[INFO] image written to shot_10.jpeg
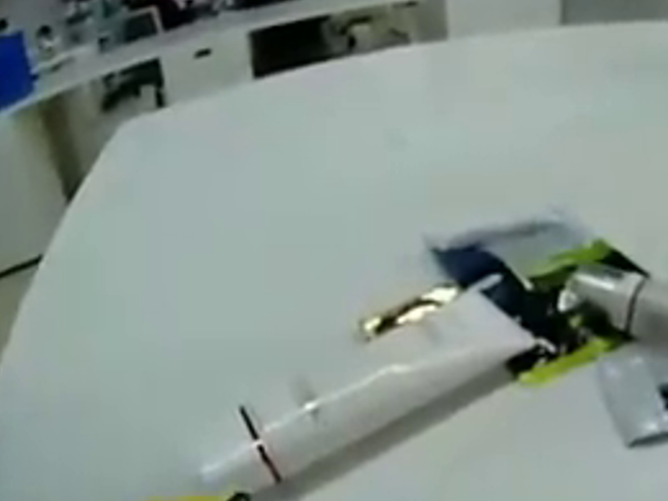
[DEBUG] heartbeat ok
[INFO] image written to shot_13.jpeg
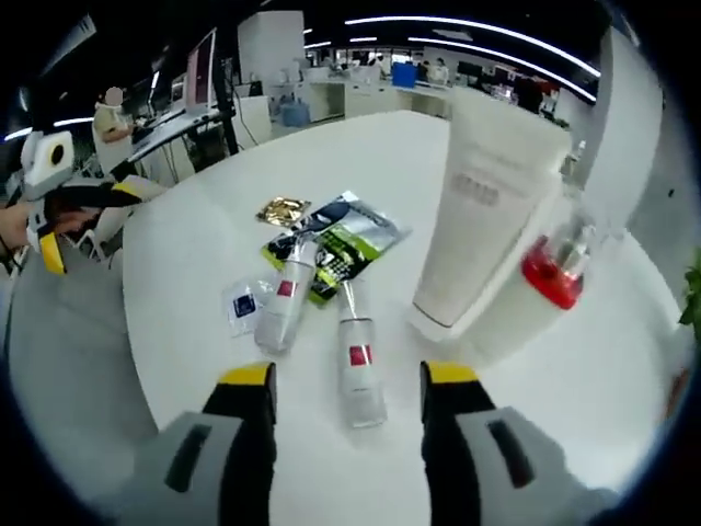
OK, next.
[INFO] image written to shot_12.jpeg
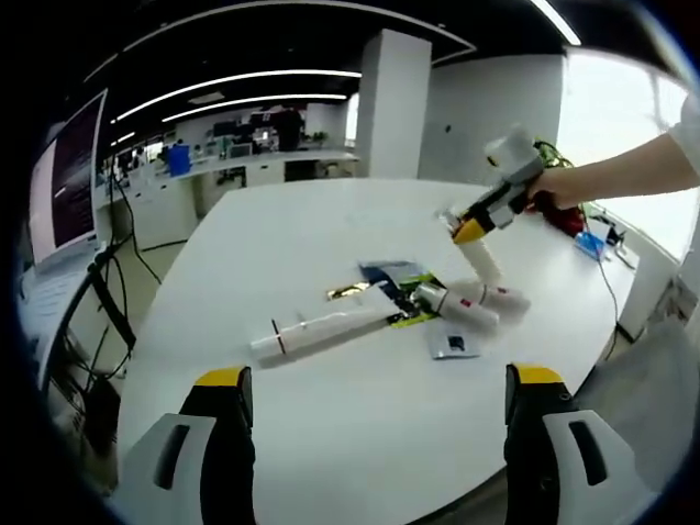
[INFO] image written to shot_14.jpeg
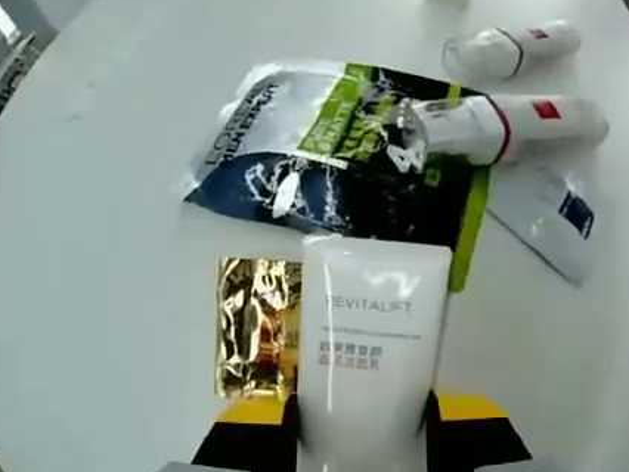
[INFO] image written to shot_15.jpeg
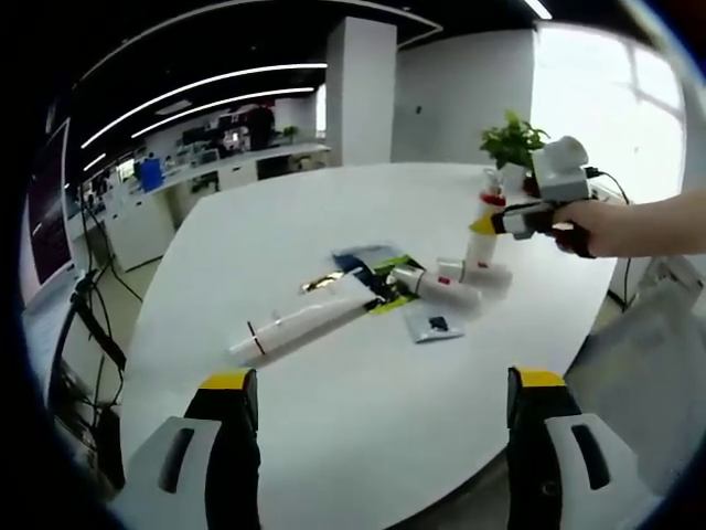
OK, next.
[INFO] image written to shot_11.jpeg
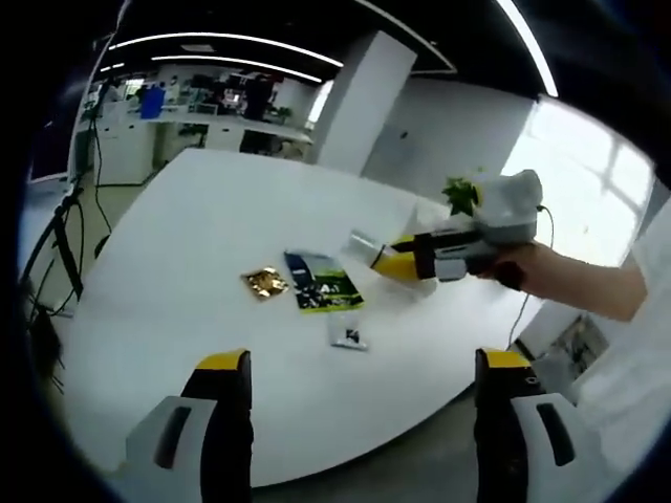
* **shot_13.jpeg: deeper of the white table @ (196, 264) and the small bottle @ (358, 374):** white table
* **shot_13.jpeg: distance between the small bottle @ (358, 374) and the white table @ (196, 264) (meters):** 0.240
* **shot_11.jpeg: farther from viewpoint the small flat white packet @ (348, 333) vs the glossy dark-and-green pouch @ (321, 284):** glossy dark-and-green pouch
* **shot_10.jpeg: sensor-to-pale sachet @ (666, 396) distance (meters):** 0.225
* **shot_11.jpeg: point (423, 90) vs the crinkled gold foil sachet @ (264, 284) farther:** point (423, 90)
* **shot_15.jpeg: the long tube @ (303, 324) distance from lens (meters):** 0.243
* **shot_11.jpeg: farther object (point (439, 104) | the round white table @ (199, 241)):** point (439, 104)
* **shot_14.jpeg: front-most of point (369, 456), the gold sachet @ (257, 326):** point (369, 456)
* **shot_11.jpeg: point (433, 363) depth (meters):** 0.325
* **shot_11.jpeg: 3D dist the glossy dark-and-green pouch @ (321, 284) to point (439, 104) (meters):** 3.335
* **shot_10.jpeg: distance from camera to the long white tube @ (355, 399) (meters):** 0.256
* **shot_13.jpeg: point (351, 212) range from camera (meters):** 0.305
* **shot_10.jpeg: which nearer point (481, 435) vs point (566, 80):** point (481, 435)
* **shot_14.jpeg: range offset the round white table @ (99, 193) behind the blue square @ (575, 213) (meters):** 0.064
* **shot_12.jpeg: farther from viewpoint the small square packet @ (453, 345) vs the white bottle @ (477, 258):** white bottle
